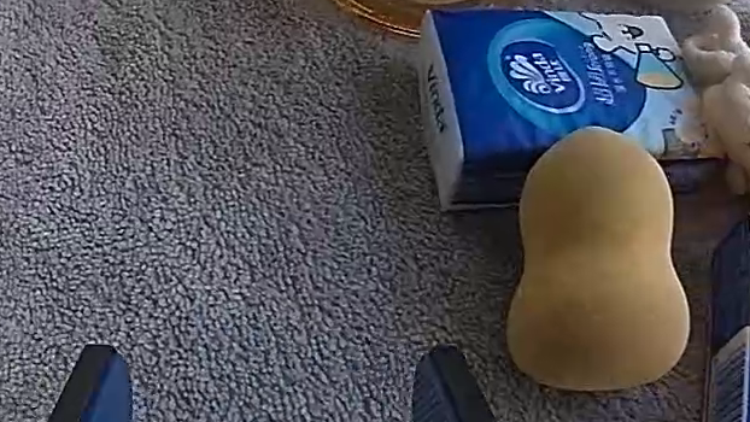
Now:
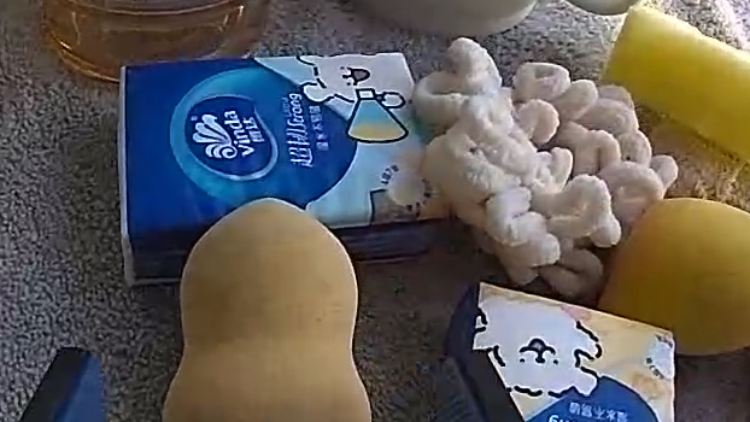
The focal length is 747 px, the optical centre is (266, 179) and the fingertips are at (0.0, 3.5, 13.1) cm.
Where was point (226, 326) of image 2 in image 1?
[574, 236]
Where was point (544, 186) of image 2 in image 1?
out of view
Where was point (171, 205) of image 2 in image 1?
[500, 132]
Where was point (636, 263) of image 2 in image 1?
out of view
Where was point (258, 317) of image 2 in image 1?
[601, 229]
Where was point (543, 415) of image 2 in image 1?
out of view
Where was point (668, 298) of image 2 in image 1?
out of view
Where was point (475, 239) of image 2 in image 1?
[733, 181]
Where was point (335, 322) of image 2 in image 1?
[661, 235]
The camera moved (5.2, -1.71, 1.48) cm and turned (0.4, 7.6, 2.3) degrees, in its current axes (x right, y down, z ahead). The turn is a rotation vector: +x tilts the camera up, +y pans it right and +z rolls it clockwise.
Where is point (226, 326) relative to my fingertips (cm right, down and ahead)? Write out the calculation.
In image 1: (574, 236)
Lens distortion: too large to triangulate
Estimated depth ≈ 13.4 cm
Right of the camera = (x − centre x) × depth / focal length = (226 − 266) × 13.4 / 747 = -0.7 cm
Down from the camera = (y − centre y) × depth / focal length = (326 − 179) × 13.4 / 747 = 2.6 cm
From the fingertips = (right, down, depth) − fingertips = (-0.7, 2.6, 13.4) − (0.0, 3.5, 13.1) = (-0.7, -0.9, 0.3) cm
Would closing now pinch that exact spot? maybe
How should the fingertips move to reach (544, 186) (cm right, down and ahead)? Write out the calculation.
In image 1: out of view, so can't triangulate
Estimated depth ≈ 16.0 cm
Right of the camera ≈ 6.3 cm
Down from the camera ≈ 0.2 cm
From the fingertips = (right, down, depth) − fingertips = (6.3, 0.2, 16.0) − (0.0, 3.5, 13.1) = (6.3, -3.3, 2.9) cm
Would closing now pinch that exact spot? no
